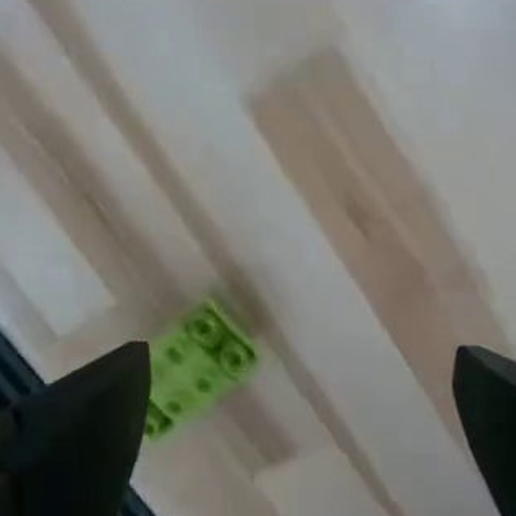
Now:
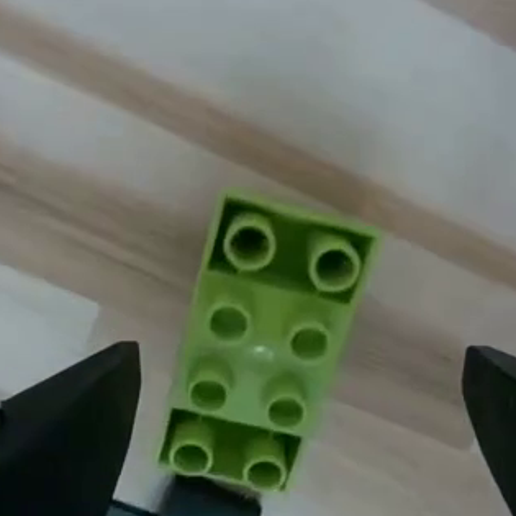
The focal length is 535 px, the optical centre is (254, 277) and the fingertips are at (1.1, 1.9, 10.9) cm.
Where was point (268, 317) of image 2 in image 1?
[192, 364]
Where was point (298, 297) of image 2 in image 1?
[212, 365]
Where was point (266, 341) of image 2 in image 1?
[185, 373]
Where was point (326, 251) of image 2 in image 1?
[233, 350]
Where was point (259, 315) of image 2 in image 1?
[189, 361]
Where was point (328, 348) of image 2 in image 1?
[211, 392]
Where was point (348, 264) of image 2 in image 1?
[241, 363]
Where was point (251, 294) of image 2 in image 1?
[192, 350]
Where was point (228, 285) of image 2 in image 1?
[184, 342]
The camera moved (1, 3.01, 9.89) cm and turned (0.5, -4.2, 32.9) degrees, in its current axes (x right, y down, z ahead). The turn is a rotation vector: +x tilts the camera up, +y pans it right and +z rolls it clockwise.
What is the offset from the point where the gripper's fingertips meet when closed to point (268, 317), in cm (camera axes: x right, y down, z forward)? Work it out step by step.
Same point in image 1: (192, 364)
Lens distortion: small
Corrected for the turn = (192, 364) rotated by (-0.5, 4.2, -32.9) degrees = (288, 377)
Shift in y = 377 - 317 = 60 px
Pixels from centre = 377 - 277 = 100 px
Depth = (focal length * move down - pixels from centre * move ahead) / shift = (535 * 3.01 - 100 * 9.89) / 60 = (1610.35 - 989) / 60 = 621.35 / 60 = 10.4 cm
Right of the camera = (x - centre x) * depth / focal length = (268 - 254) * 10.4 / 535 = 0.3 cm
Down from the camera = (y - centre y) * depth / focal length = (317 - 277) * 10.4 / 535 = 0.8 cm
Offset = (right, down, depth) - fingertips = (0.3, 0.8, 10.4) - (1.1, 1.9, 10.9) = (-0.8, -1.1, -0.5) cm
Between the fingers? maybe
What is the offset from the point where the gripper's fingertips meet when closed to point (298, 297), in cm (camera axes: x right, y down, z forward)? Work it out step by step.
Same point in image 1: (212, 365)
Lens distortion: small
Corrected for the turn = (212, 365) rotated by (-0.5, 4.2, -32.9) degrees = (305, 367)
Shift in y = 367 - 297 = 70 px
Pixels from centre = 367 - 277 = 90 px
Depth = (focal length * move down - pixels from centre * move ahead) / shift = (535 * 3.01 - 90 * 9.89) / 70 = (1610.35 - 890.1) / 70 = 720.25 / 70 = 10.3 cm
Right of the camera = (x - centre x) * depth / focal length = (298 - 254) * 10.3 / 535 = 0.8 cm
Down from the camera = (y - centre y) * depth / focal length = (297 - 277) * 10.3 / 535 = 0.4 cm
Offset = (right, down, depth) - fingertips = (0.8, 0.4, 10.3) - (1.1, 1.9, 10.9) = (-0.3, -1.5, -0.6) cm
Between the fingers? maybe
